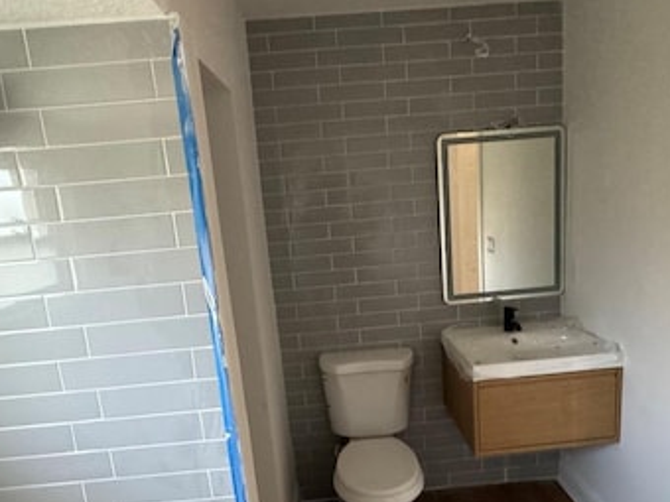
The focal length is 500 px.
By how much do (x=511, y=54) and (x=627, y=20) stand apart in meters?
0.53

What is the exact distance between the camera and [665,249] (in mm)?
1614

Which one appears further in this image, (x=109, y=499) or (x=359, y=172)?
(x=359, y=172)

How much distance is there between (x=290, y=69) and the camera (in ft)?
7.24

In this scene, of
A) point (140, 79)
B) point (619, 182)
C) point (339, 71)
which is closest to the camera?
point (140, 79)

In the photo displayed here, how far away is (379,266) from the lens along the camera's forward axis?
229 cm

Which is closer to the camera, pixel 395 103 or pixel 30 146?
pixel 30 146

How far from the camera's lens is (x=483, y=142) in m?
2.26

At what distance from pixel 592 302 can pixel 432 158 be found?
0.94 meters

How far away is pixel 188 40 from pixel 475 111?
1.50 metres

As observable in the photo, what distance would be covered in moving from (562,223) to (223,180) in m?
1.57

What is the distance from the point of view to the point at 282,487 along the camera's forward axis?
1.90 m

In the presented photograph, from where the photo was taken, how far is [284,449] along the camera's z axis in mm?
2111

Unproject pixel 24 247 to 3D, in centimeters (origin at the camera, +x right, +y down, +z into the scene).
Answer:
(-63, 0, 104)

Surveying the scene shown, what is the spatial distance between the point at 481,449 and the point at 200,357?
1.35m

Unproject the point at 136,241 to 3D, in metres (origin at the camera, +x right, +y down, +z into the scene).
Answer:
(-0.41, -0.01, 1.05)

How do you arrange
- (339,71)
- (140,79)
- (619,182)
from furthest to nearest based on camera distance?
(339,71)
(619,182)
(140,79)

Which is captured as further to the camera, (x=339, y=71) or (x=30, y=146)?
(x=339, y=71)

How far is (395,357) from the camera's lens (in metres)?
2.19

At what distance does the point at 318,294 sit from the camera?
2.30 metres

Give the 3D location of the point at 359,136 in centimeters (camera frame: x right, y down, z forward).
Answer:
(12, -49, 224)

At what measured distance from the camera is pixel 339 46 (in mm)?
2208

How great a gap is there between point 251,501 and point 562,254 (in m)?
1.82
